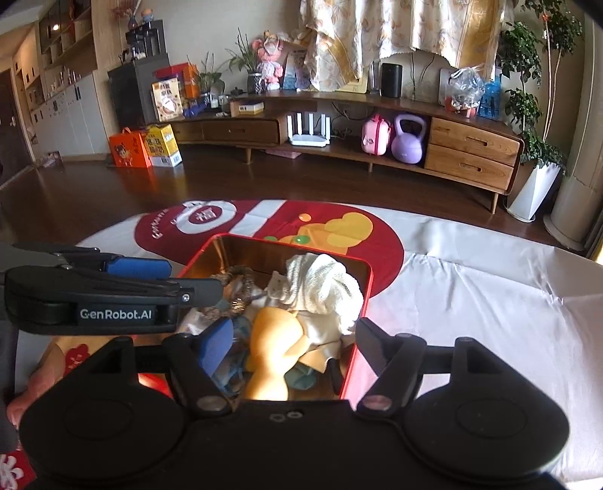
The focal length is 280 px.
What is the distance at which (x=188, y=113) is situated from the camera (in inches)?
68.12

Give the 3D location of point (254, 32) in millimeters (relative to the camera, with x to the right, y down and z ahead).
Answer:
(-277, -1493, 1417)

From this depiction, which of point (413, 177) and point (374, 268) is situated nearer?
point (374, 268)

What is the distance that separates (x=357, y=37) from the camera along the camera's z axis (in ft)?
3.791

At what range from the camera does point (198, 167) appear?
1.828 metres

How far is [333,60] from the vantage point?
1.320 metres

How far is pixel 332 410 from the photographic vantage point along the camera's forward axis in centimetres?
5.5

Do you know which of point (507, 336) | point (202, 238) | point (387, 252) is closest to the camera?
point (507, 336)

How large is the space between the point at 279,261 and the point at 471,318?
237mm

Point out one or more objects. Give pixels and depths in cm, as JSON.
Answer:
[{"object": "cream knitted cloth", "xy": [324, 288], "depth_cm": 21.5}, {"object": "brown scrunchie", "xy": [241, 281], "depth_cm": 29.0}, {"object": "red tin box", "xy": [360, 302], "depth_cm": 21.6}]

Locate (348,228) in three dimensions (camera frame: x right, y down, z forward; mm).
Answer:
(79, -43, 416)

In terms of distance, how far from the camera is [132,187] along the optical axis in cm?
172.6

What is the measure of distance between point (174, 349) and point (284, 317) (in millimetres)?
145

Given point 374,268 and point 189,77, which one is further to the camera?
point 189,77

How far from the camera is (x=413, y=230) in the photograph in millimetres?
408

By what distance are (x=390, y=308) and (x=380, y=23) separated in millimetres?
1534

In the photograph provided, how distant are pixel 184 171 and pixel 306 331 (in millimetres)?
1885

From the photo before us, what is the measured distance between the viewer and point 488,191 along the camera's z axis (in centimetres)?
144.5
